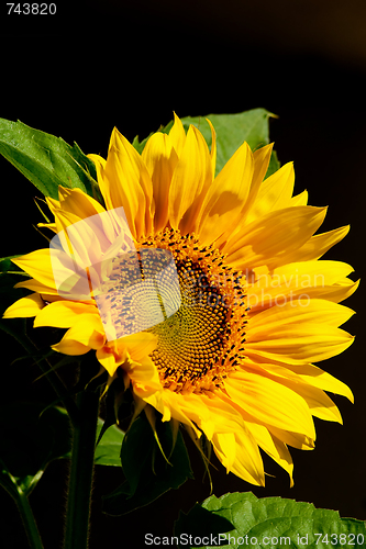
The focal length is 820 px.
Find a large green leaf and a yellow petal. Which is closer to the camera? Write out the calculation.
Large green leaf: at (230, 133), depth ≈ 49.1 cm
Yellow petal: at (126, 183), depth ≈ 39.1 cm
Compare the depths: 39.1 < 49.1
Answer: yellow petal
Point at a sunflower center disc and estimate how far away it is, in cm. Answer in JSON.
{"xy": [199, 317], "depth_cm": 43.4}
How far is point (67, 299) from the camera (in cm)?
37.0
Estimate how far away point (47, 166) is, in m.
0.392
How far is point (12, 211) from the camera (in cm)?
60.1
